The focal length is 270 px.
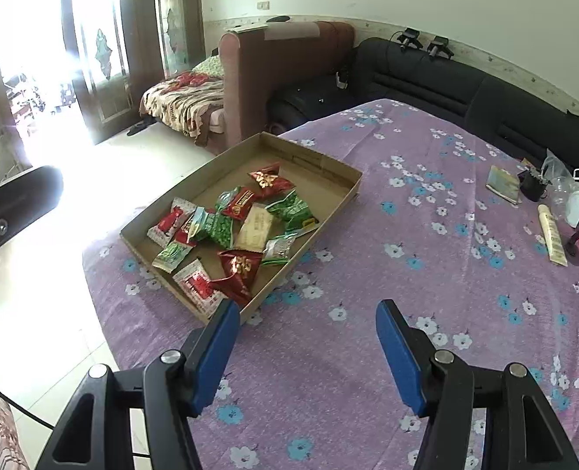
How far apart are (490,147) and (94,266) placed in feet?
2.834

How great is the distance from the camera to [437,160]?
18.99 inches

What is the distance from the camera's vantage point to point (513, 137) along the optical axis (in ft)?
3.135

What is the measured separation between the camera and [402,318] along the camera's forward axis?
0.305 feet

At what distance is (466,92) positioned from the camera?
104.9 centimetres

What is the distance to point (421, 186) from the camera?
41.6 cm

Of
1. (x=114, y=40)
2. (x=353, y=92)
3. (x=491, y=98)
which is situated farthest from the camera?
(x=114, y=40)

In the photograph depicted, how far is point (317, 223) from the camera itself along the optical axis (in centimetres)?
35.6

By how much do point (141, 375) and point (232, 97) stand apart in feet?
4.887

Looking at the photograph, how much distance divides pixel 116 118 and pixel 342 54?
2.315 metres

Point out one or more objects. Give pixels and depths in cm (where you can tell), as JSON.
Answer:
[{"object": "black cup", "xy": [532, 185], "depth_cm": 38.9}, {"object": "tube", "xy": [552, 233]}, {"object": "booklet", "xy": [503, 185], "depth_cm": 42.5}, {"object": "shallow cardboard tray", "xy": [333, 165], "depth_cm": 40.3}, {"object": "tan bar", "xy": [256, 228], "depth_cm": 33.7}]

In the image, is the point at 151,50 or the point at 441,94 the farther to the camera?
the point at 151,50

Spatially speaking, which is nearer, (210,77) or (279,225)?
(279,225)

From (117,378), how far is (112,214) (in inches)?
69.79

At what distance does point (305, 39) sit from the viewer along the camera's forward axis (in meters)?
1.237

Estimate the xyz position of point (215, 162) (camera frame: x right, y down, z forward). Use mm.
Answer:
(-117, -112, 401)

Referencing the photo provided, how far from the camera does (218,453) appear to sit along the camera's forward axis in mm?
173

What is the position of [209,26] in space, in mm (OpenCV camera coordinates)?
(-956, -2360, 2304)
